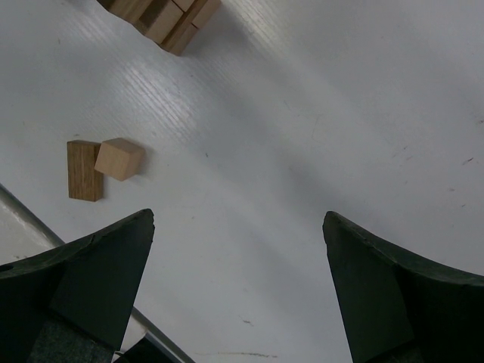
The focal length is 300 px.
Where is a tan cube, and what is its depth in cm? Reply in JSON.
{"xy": [119, 156], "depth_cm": 27.3}
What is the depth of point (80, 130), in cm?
30.1
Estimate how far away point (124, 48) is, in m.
0.276
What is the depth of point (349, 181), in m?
0.285
